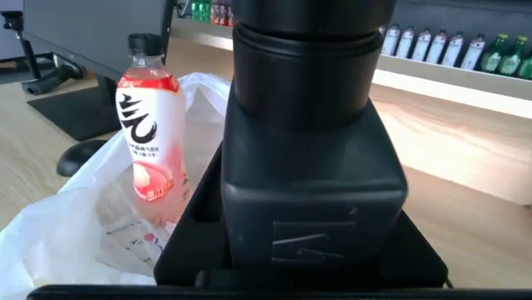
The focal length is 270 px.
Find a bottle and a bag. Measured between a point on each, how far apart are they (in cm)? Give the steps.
Bottle: pixel (150, 100), depth ~ 25.6 cm
Bag: pixel (76, 240), depth ~ 26.5 cm
Difference across the image ~ 15.4 cm
Depth difference = 26.5 - 25.6 = 0.9 cm
Straight-line distance = sqrt(difference across the image**2 + depth difference**2) = sqrt(15.4**2 + 0.9**2) = 15.4 cm
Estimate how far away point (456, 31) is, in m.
1.623
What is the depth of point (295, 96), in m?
0.057
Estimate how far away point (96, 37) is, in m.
0.478
